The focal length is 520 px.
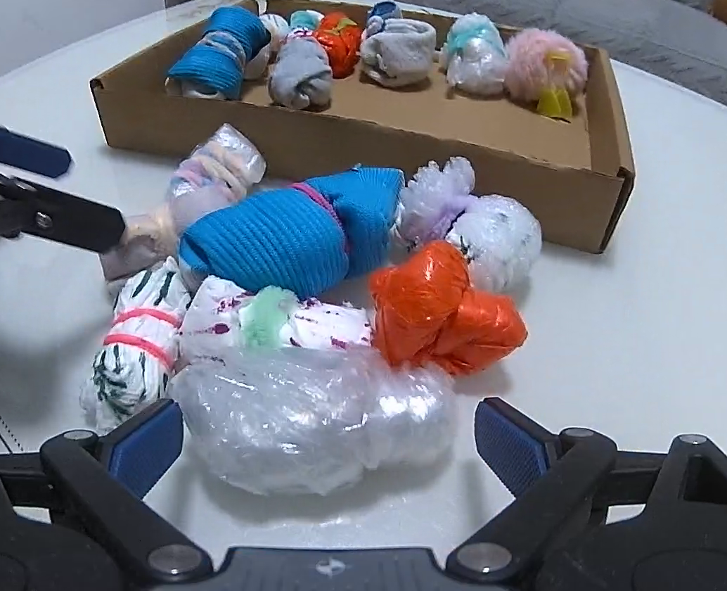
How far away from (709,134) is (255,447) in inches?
18.54

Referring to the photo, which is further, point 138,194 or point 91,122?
point 91,122

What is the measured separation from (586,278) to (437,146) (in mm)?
98

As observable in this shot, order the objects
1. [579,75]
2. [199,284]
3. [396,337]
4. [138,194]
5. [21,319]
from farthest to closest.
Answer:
[579,75] > [138,194] > [21,319] > [199,284] > [396,337]

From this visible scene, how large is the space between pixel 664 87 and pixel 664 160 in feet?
0.627

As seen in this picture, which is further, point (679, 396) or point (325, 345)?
point (679, 396)

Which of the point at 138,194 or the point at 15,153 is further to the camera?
the point at 138,194

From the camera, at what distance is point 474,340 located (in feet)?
0.559

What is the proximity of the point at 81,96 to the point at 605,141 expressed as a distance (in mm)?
430

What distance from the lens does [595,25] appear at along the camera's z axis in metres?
1.014

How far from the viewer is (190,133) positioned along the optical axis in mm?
286

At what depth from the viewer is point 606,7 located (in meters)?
1.042

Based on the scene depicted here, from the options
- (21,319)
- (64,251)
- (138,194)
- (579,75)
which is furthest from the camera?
(579,75)

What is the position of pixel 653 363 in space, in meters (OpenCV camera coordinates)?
(0.129, 0.030, 0.204)

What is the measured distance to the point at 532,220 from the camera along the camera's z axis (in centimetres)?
20.8

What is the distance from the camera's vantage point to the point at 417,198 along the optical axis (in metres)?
0.215

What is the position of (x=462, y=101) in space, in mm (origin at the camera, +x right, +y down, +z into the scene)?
(75, -143, 363)

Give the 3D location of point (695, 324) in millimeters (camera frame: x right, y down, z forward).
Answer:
(165, 15, 221)

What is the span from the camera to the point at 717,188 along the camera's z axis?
0.316 meters

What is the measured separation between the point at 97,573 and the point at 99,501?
0.019 meters

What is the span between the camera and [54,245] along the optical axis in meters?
0.248

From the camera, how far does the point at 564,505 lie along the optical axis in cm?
6.9

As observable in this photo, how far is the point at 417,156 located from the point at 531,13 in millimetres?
1099
